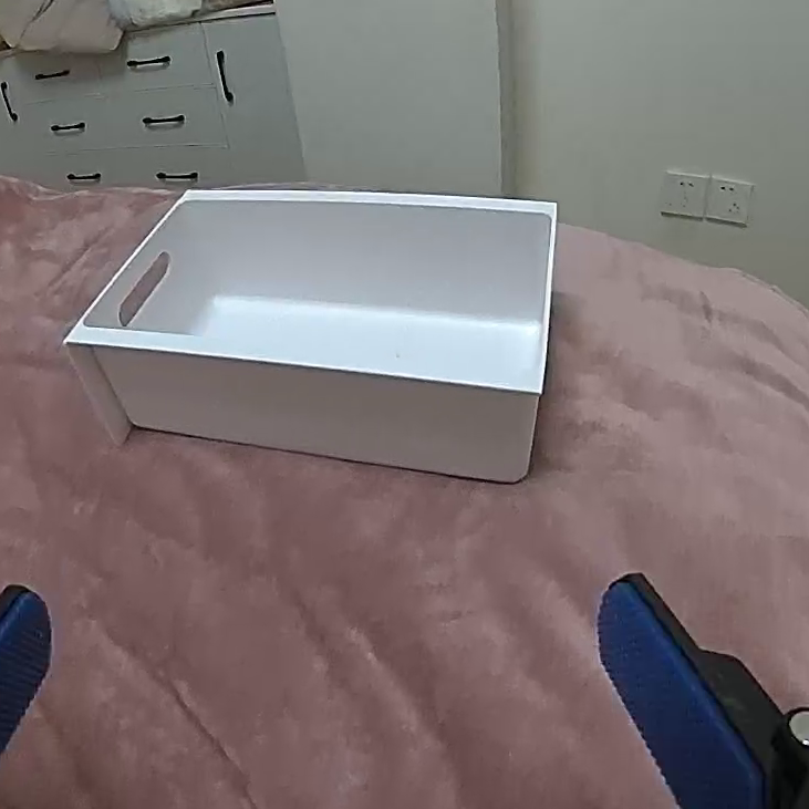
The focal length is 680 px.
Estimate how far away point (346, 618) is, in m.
0.348
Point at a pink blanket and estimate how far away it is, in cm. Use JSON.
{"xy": [329, 765], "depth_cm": 29.0}
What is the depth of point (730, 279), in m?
0.503
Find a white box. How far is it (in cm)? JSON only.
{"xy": [341, 325], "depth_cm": 53.0}
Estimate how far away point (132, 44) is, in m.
1.521
